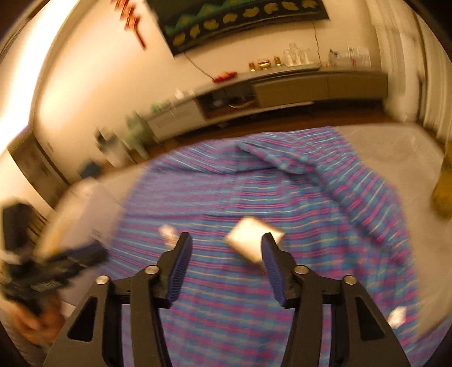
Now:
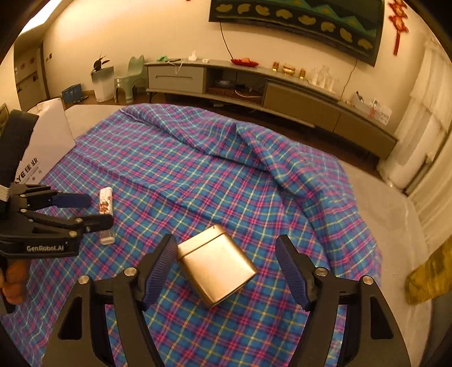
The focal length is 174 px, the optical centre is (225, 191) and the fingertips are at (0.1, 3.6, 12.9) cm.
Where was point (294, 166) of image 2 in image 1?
[291, 154]
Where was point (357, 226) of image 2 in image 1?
[360, 175]
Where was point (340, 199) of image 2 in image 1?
[340, 160]
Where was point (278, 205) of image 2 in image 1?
[291, 187]
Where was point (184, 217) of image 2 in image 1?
[230, 223]
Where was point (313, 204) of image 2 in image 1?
[316, 175]
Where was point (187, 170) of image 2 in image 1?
[219, 192]
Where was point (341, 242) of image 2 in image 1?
[347, 193]
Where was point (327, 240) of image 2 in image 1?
[335, 195]
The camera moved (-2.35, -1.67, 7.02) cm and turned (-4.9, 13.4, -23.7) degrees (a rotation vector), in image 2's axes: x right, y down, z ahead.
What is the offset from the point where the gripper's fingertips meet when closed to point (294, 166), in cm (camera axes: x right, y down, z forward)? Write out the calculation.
Same point in image 1: (291, 154)
Lens distortion: small
Without the rotation = (291, 154) rotated by (4.9, -13.4, 23.7) degrees = (261, 162)
Parallax in x = 261 - 294 = -33 px
Pixels from centre = 261 - 225 = 36 px
Depth = (focal length · move right - pixels from centre · move ahead) / parallax = (174 · (-2.35) - 36 · 7.02) / (-33) = (-408.9 - 252.72) / (-33) = -661.62 / (-33) = 20.0 cm
Right of the camera ≈ 8.4 cm
Down from the camera ≈ -3.1 cm
From the fingertips = (right, down, depth) - fingertips = (8.4, -3.1, 20.0) - (0.1, 3.6, 12.9) = (8.3, -6.7, 7.1) cm
Between the fingers? no
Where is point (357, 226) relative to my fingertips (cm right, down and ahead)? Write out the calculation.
Same point in image 1: (360, 175)
Lens distortion: noticeable, but triangulation still works here
Without the rotation = (360, 175) rotated by (4.9, -13.4, 23.7) degrees = (303, 204)
Parallax in x = 303 - 357 = -54 px
Pixels from centre = 303 - 225 = 78 px
Depth = (focal length · move right - pixels from centre · move ahead) / parallax = (174 · (-2.35) - 78 · 7.02) / (-54) = (-408.9 - 547.56) / (-54) = -956.46 / (-54) = 17.7 cm
Right of the camera ≈ 17.3 cm
Down from the camera ≈ 4.6 cm
From the fingertips = (right, down, depth) - fingertips = (17.3, 4.6, 17.7) - (0.1, 3.6, 12.9) = (17.2, 1.0, 4.8) cm
Between the fingers? no
